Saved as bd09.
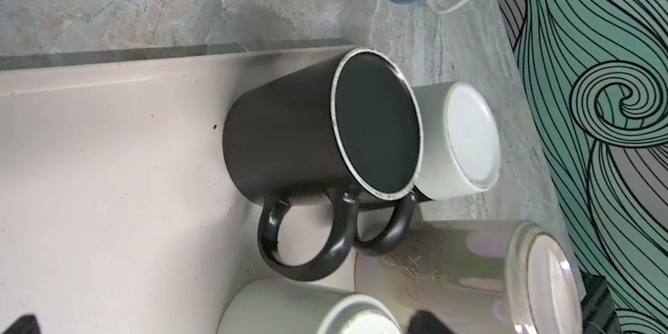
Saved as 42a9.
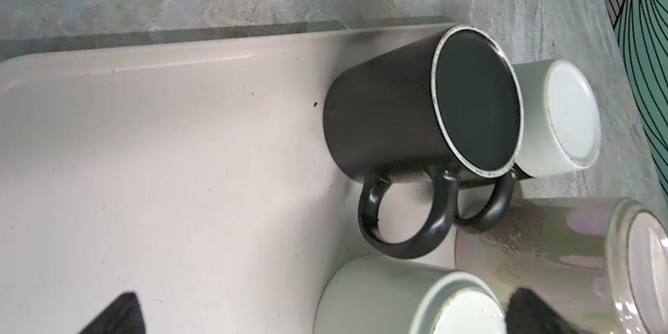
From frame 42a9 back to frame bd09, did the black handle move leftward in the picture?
yes
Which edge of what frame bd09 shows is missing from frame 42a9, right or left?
right
